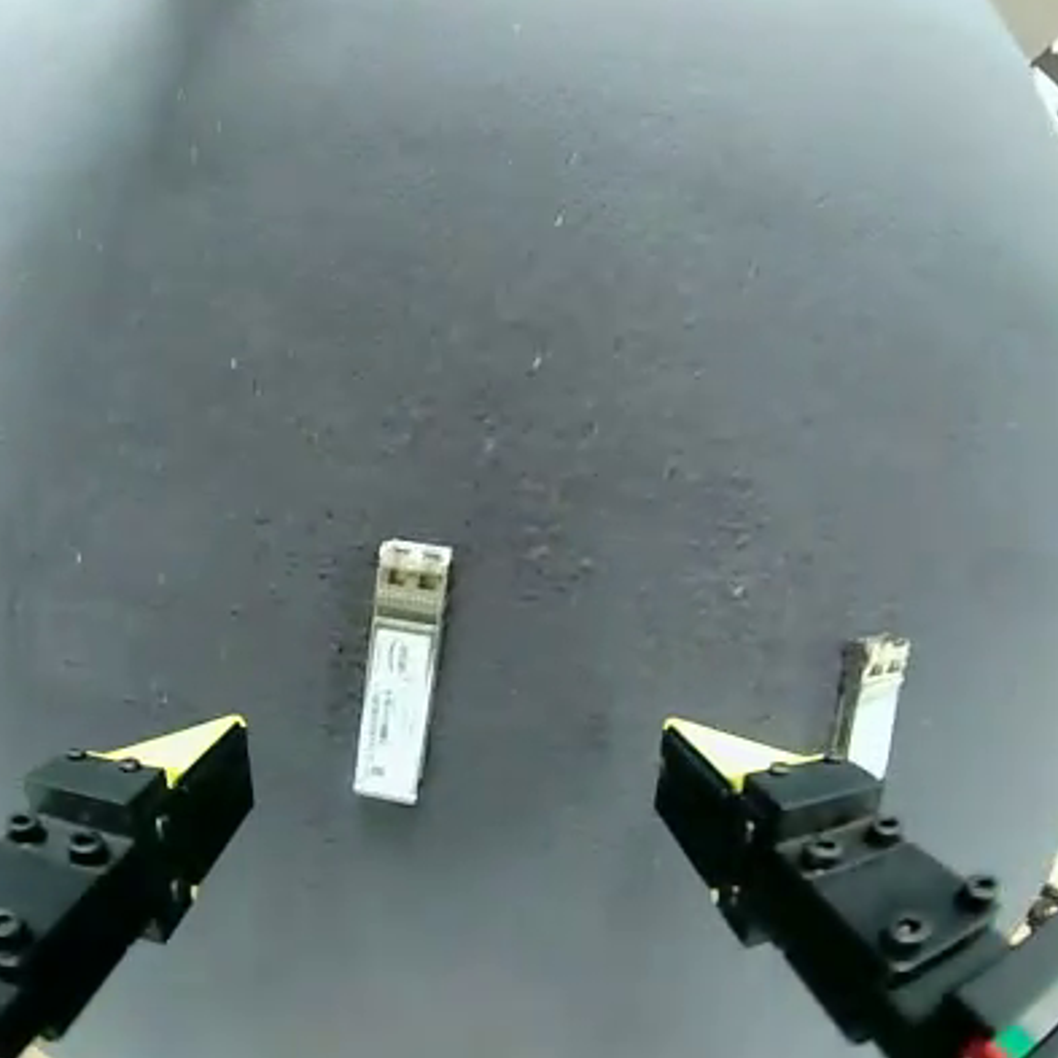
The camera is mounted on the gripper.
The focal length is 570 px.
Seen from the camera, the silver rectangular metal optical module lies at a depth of 11 centimeters.
